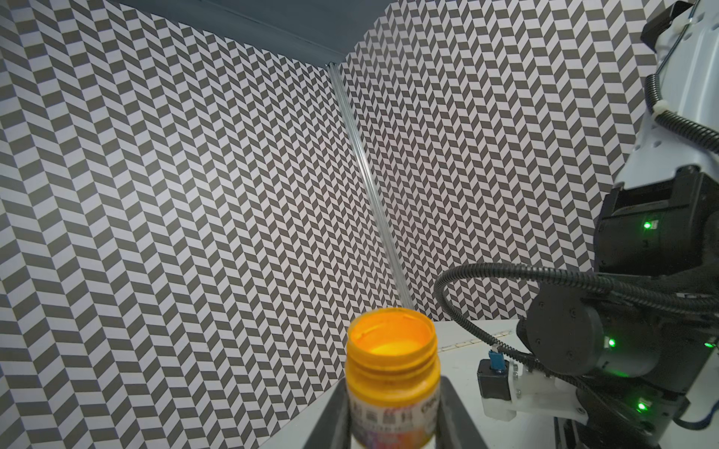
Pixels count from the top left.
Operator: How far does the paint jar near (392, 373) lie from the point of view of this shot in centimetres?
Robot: I'd say 7.3cm.
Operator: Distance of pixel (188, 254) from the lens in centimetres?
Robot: 51.3cm.
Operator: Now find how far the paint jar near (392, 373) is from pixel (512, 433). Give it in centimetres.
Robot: I get 39.2cm.
